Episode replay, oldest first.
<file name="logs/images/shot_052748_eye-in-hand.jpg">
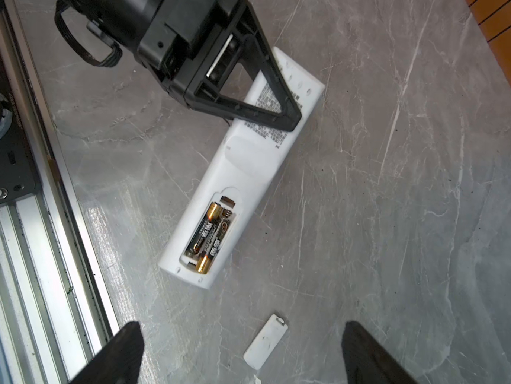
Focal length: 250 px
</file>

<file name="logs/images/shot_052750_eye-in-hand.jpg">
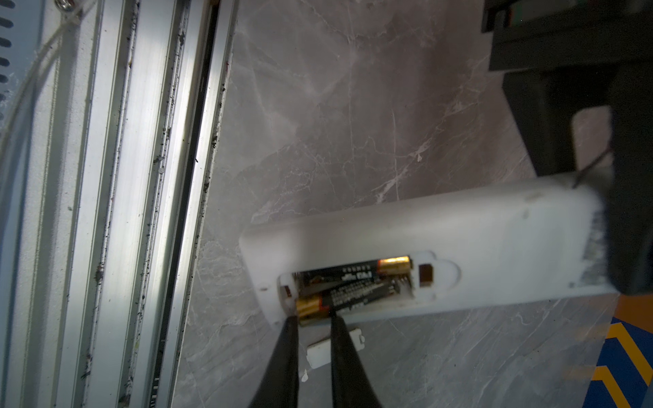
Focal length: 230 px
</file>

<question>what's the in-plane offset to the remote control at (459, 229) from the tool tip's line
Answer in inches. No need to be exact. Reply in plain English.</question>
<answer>Correction is 2 inches right and 2 inches up.</answer>
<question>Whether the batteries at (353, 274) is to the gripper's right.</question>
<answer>yes</answer>
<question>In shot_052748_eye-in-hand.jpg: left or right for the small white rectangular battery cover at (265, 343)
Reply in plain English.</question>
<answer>For the small white rectangular battery cover at (265, 343), it's right.</answer>
